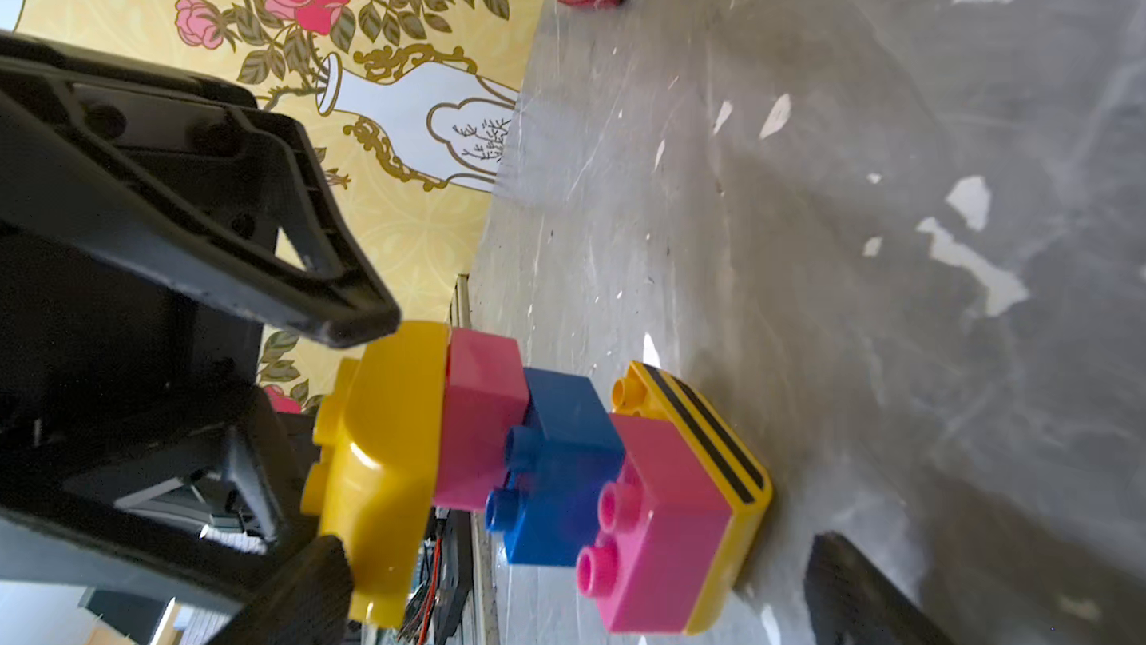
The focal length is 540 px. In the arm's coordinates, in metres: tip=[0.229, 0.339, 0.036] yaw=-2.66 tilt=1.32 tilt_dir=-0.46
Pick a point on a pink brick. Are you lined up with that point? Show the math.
Pink brick: at (666, 511)
Spot straight below the gripper: (655, 563)
Error right in the picture: about 0.007 m
Error up in the picture: about 0.009 m
Picture right, in the arm's axes = (cos(yaw), sin(yaw)) = (cos(-2.66), sin(-2.66)) = (-0.886, -0.463)
Picture up, in the arm's axes = (-sin(yaw), cos(yaw)) = (0.463, -0.886)
Move = error right * picture right + error up * picture up = 0.007 * (-0.886, -0.463) + 0.009 * (0.463, -0.886) = (-0.002, -0.011) m
New position = tip + move = (0.229, 0.339) + (-0.002, -0.011) = (0.227, 0.328) m
Distance to move = sqrt((-0.002)^2 + (-0.011)^2) = 0.011 m
Lined up (within 0.02 m)? 0.011 < 0.02, so yes
